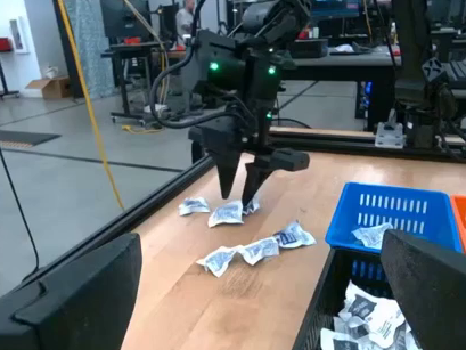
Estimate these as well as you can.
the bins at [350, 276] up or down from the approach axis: Down.
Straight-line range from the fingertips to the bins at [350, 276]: 26.9 centimeters.
